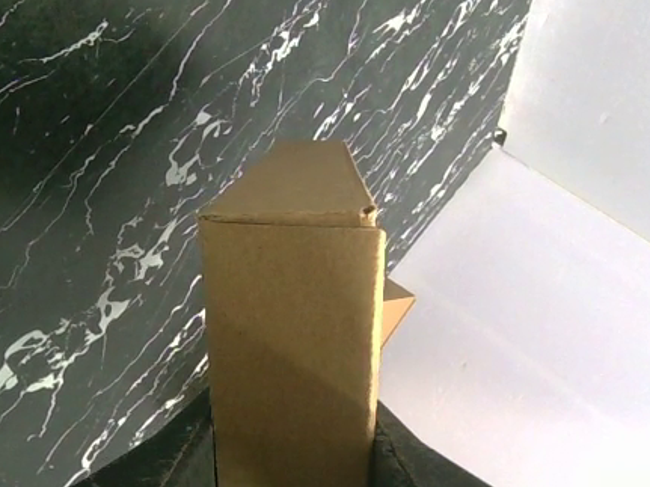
1. How far does the cardboard seen at 291,240 sit from the gripper fingertips?
A. 8.6 centimeters
B. 6.1 centimeters
C. 12.1 centimeters
D. 4.4 centimeters
B
